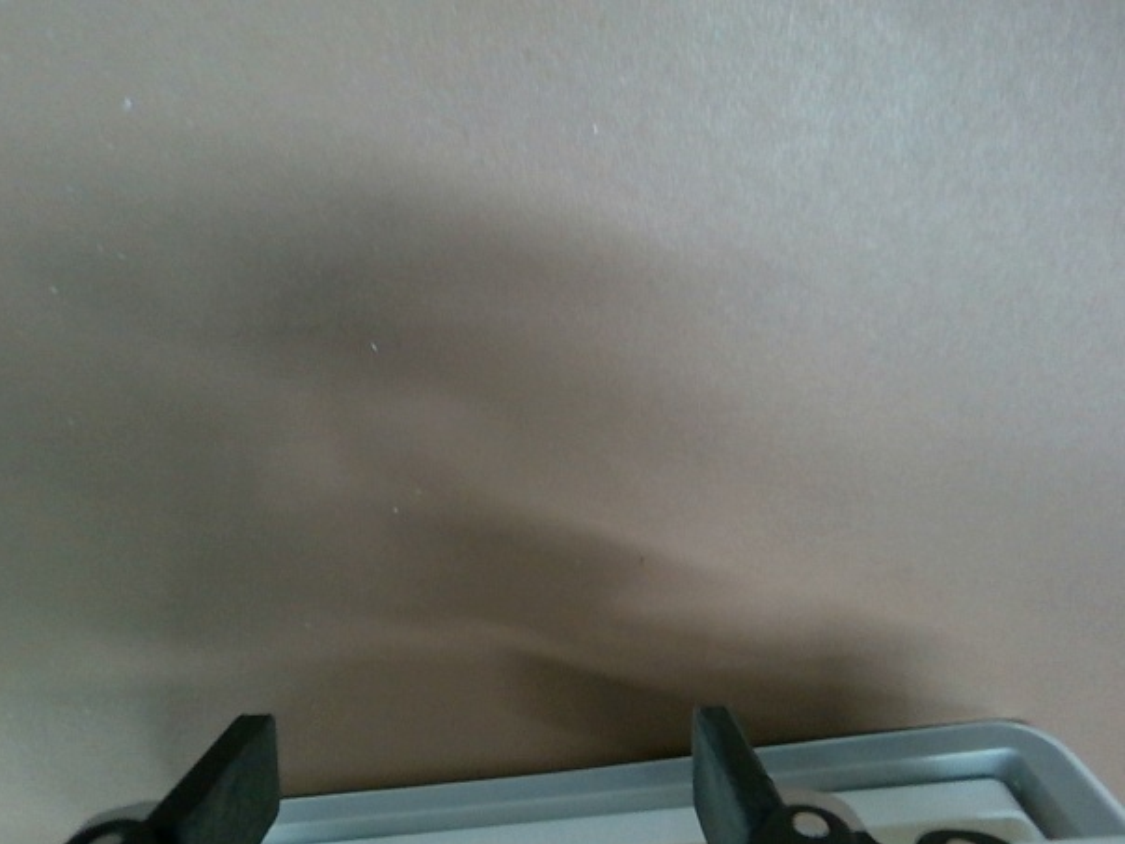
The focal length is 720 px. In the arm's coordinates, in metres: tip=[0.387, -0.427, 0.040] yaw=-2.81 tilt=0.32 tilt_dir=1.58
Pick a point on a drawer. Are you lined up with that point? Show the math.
Drawer: at (677, 781)
Going straight down, the gripper lands at: (514, 615)
Error right in the image ≈ 0.047 m
Error up in the image ≈ -0.042 m
Image right, in the arm's axes = (cos(yaw), sin(yaw)) = (cos(-2.81), sin(-2.81)) = (-0.946, -0.326)
Image up, in the arm's axes = (-sin(yaw), cos(yaw)) = (0.326, -0.946)
Move = error right × image right + error up × image up = 0.047 × (-0.946, -0.326) + (-0.042) × (0.326, -0.946) = (-0.058, 0.024) m
Goal = tip + move = (0.387, -0.427) + (-0.058, 0.024) = (0.329, -0.403) m
Distance to move = √((-0.058)² + 0.024²) = 0.063 m
Lined up (within 0.02 m)? 0.063 ≥ 0.02, so no
